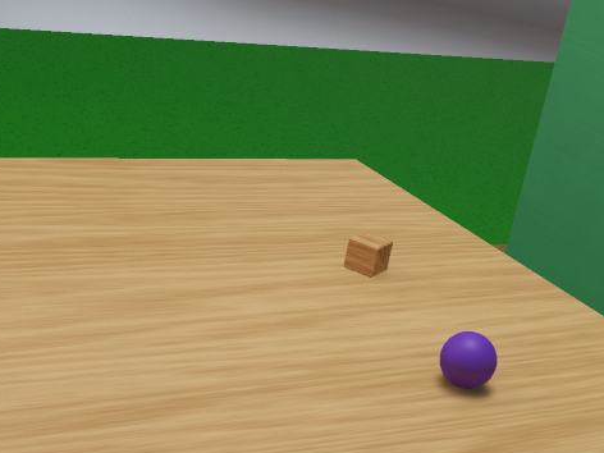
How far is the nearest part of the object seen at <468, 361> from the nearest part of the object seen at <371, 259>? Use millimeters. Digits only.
175
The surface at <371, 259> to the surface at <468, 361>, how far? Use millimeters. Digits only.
217
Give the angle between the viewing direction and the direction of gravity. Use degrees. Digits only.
71
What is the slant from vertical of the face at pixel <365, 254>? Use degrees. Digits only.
0
